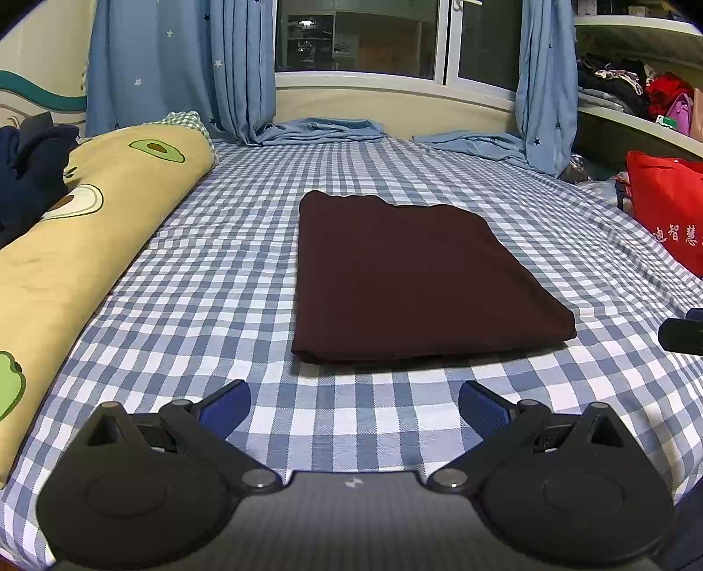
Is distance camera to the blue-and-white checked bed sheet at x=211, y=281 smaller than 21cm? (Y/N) N
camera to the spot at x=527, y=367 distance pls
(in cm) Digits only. 28
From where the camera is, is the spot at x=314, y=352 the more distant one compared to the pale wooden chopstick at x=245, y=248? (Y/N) Not in the image
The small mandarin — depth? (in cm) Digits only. Not visible
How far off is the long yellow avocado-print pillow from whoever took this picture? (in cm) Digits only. 28
